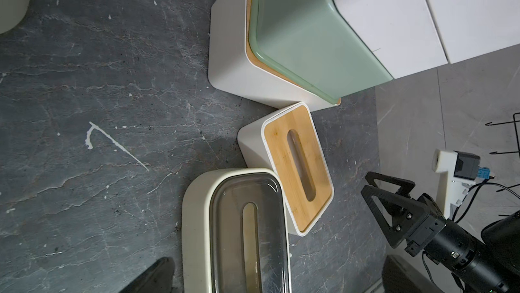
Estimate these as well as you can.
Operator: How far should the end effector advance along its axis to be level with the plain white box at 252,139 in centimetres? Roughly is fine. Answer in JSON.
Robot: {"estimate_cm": 22}
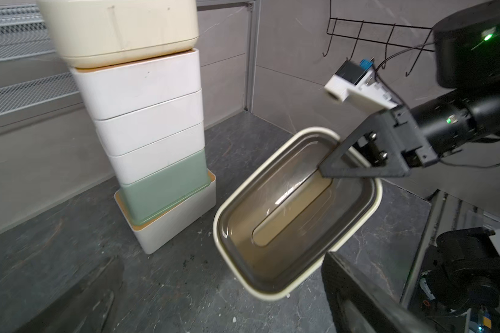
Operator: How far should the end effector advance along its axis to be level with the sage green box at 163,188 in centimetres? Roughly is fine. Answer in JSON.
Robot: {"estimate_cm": 27}
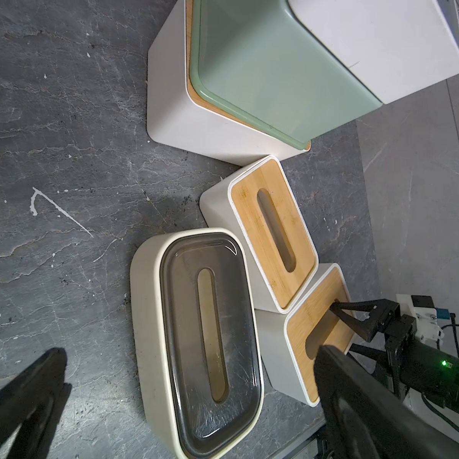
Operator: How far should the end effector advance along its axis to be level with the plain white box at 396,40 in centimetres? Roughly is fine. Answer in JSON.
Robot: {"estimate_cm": 17}
